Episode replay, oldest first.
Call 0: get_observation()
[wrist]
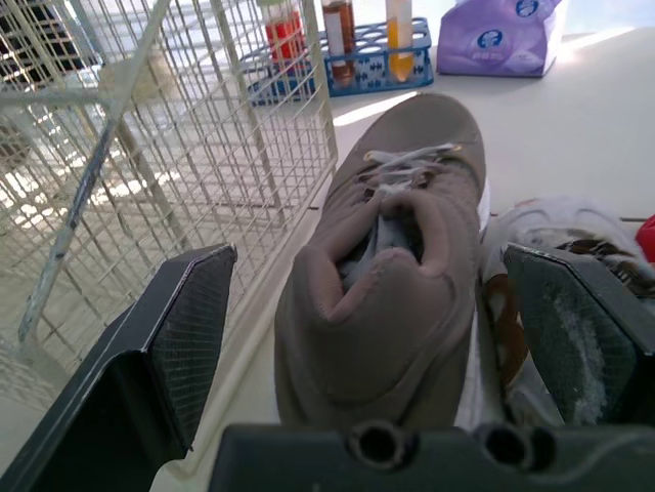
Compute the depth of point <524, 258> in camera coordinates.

around 9.4 cm

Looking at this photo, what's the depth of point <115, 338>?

around 6.2 cm

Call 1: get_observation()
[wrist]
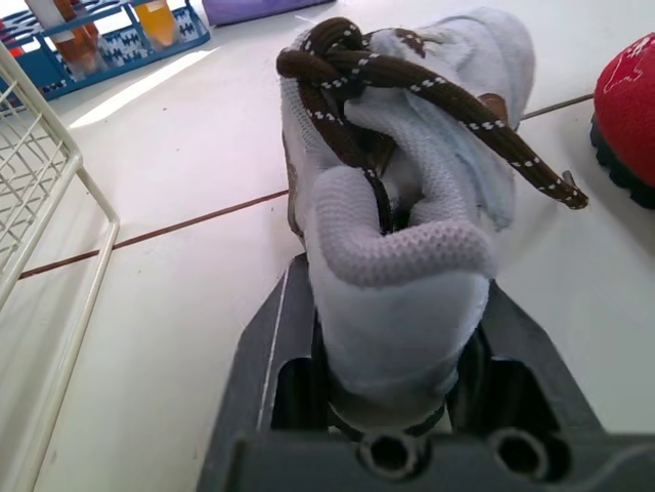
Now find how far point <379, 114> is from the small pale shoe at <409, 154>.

around 0.9 cm

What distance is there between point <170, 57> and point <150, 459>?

around 32.9 cm

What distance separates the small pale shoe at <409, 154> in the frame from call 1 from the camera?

around 6.8 cm

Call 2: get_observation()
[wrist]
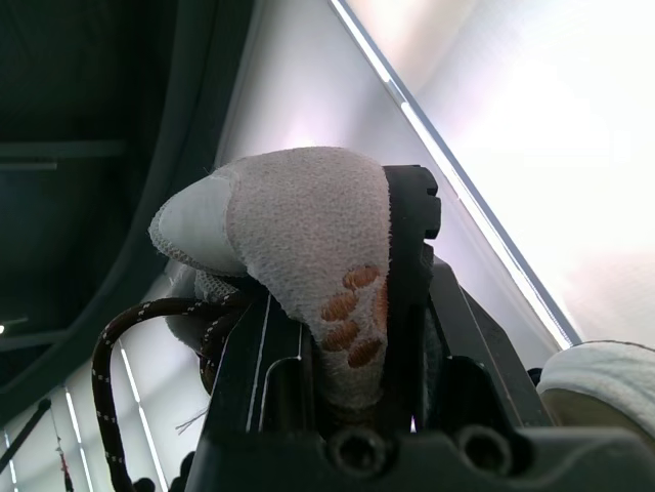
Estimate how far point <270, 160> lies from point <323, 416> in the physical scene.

around 4.8 cm

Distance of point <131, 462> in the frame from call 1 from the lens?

around 9.5 cm

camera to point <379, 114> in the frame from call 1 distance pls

around 6.9 cm

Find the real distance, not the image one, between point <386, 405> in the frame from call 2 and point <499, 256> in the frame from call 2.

around 99.8 cm

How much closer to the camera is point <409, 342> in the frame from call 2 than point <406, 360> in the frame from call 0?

2.0 cm

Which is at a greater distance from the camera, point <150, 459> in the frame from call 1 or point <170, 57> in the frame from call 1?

point <170, 57> in the frame from call 1

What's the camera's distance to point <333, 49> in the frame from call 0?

around 44.6 cm

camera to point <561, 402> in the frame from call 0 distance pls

around 7.7 cm

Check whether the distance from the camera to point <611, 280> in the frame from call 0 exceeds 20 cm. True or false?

false

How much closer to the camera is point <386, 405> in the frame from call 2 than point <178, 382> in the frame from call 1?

3.5 cm

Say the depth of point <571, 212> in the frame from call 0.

around 17.3 cm

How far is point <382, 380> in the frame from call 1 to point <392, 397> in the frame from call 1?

around 0.4 cm

